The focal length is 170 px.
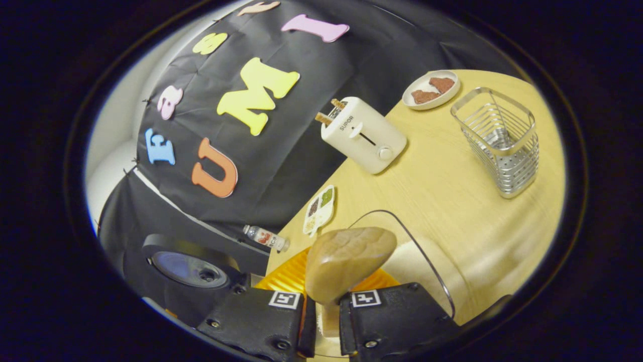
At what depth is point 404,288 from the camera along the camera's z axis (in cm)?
6.2

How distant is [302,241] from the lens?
51.7cm

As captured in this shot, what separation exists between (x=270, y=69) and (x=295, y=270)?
30.89 inches

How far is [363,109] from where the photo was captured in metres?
0.28

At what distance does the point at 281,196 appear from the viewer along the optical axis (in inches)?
30.95

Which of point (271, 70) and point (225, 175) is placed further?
point (225, 175)

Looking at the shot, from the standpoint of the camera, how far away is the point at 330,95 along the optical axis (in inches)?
22.09

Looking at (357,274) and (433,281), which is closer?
(357,274)

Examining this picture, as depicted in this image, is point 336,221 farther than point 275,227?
No

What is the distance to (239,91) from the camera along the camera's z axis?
55.4 cm

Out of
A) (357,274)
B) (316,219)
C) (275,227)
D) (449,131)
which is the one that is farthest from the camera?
(275,227)

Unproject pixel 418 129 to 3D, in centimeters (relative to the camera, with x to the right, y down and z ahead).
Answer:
(23.1, -15.0, 32.7)

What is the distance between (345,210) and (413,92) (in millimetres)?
479

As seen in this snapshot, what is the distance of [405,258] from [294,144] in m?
0.63

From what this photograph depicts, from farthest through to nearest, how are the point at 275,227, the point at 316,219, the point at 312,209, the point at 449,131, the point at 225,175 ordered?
the point at 275,227 → the point at 225,175 → the point at 312,209 → the point at 316,219 → the point at 449,131

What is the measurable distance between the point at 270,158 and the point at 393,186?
571 mm

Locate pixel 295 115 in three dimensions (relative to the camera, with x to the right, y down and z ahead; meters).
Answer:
(-0.120, -0.326, 0.615)

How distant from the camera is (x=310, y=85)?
0.54m

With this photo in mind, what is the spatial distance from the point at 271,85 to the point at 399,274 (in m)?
0.80

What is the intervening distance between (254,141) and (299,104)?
27.3 centimetres

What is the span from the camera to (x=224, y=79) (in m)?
0.51

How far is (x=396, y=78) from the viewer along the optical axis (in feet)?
1.60

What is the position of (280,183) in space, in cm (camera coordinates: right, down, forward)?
(-21.0, -0.2, 75.9)
